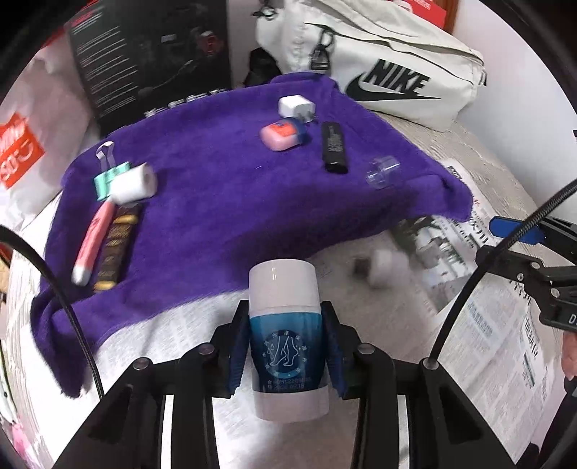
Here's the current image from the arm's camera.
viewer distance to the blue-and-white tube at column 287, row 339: 8.8cm.
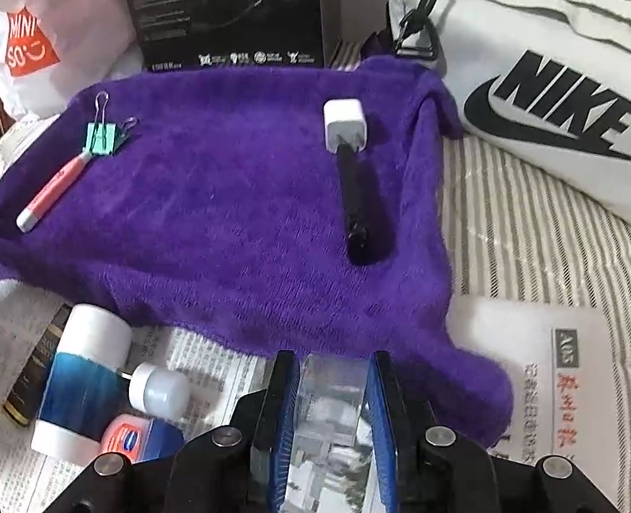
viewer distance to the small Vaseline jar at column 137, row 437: 13.7cm.
